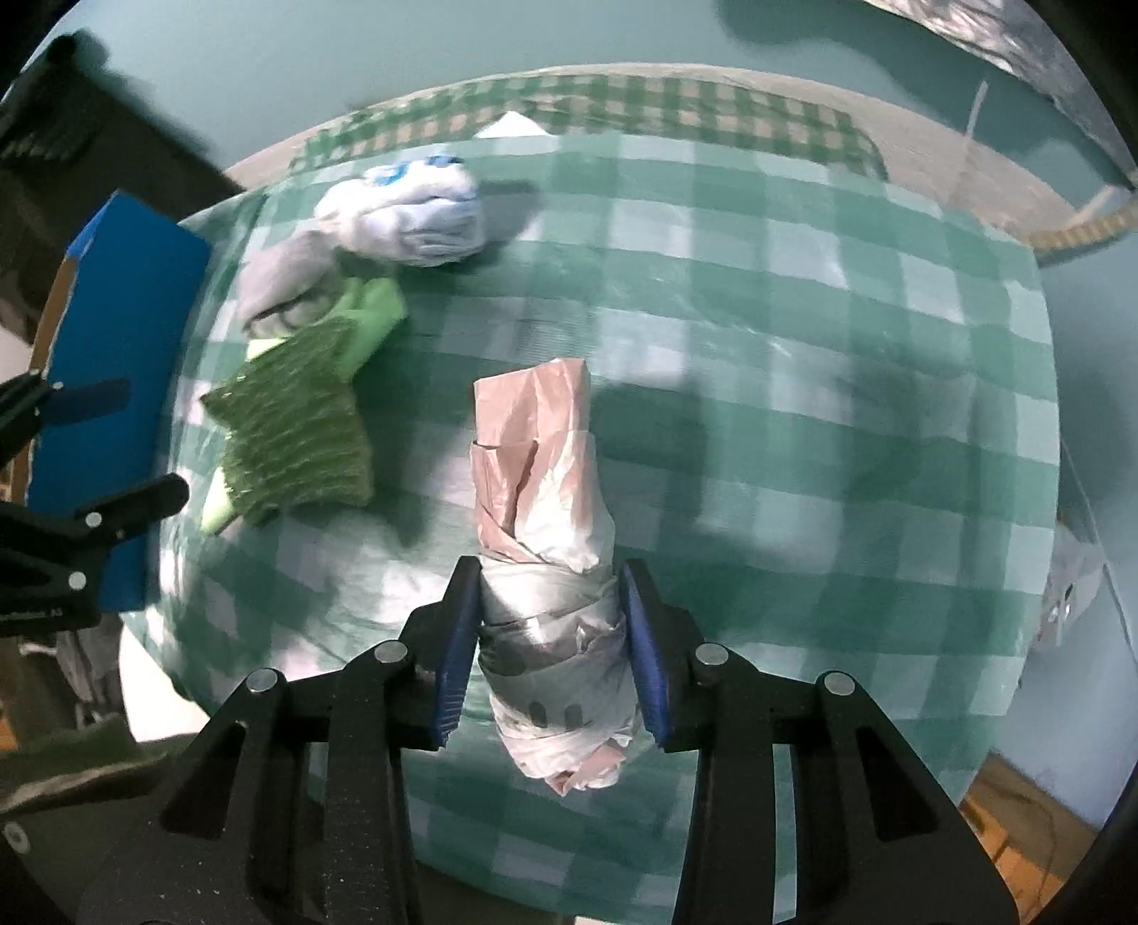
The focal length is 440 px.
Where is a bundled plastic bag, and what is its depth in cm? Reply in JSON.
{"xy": [555, 657], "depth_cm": 9.1}
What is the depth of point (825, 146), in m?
0.452
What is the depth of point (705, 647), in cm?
7.8
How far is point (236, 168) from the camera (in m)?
0.756
